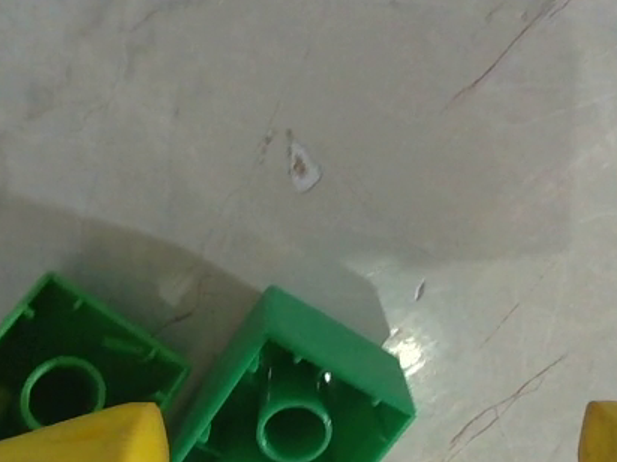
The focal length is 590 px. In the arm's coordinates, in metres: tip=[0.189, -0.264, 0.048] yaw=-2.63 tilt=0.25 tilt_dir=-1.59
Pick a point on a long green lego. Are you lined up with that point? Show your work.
Long green lego: at (288, 435)
Where the gripper would land: (362, 393)
Gap right in the picture ~ -0.013 m
Gap up in the picture ~ -0.009 m
Picture right, in the arm's axes = (cos(yaw), sin(yaw)) = (cos(-2.63), sin(-2.63)) = (-0.872, -0.490)
Picture up, in the arm's axes = (-sin(yaw), cos(yaw)) = (0.490, -0.872)
Move = gap right * picture right + gap up * picture up = -0.013 * (-0.872, -0.490) + (-0.009) * (0.490, -0.872) = (0.007, 0.014) m
Target = tip + move = (0.189, -0.264) + (0.007, 0.014) = (0.196, -0.250) m
Distance to move = sqrt(0.007**2 + 0.014**2) = 0.016 m
Lined up (within 0.02 m)? 0.016 < 0.02, so yes
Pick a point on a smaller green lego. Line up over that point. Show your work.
Smaller green lego: at (47, 383)
Where the gripper would land: (362, 393)
Gap right in the picture ~ -0.054 m
Gap up in the picture ~ 0.003 m
Picture right, in the arm's axes = (cos(yaw), sin(yaw)) = (cos(-2.63), sin(-2.63)) = (-0.872, -0.490)
Picture up, in the arm's axes = (-sin(yaw), cos(yaw)) = (0.490, -0.872)
Move = gap right * picture right + gap up * picture up = -0.054 * (-0.872, -0.490) + 0.003 * (0.490, -0.872) = (0.049, 0.024) m
Target = tip + move = (0.189, -0.264) + (0.049, 0.024) = (0.238, -0.240) m
Distance to move = sqrt(0.049**2 + 0.024**2) = 0.055 m
Already lined up (within 0.02 m)? 0.055 >= 0.02, so no
